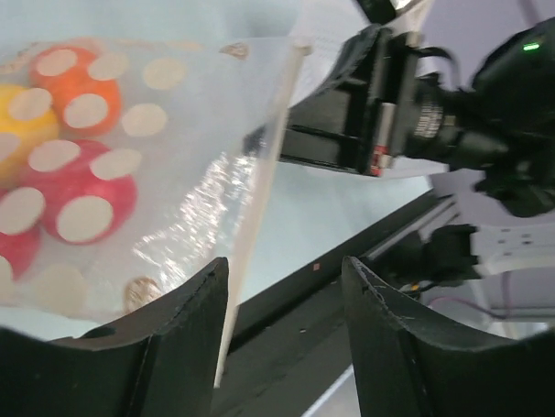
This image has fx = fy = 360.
[request] Measured only along the gripper's pointing direction, how far away from the fingertips is the red ball near (x=80, y=194), in centimeters?
[reply] 6.5
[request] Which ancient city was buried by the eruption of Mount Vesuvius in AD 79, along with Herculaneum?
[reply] Pompeii
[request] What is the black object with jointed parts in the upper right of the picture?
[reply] It looks like part of another robot arm with a gripper.
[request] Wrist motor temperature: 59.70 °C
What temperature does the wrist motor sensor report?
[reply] The wrist motor temperature is 59.70 °C.
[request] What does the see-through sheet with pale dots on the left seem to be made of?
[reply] Clear plastic
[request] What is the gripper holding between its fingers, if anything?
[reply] Nothing firmly; the fingers look open
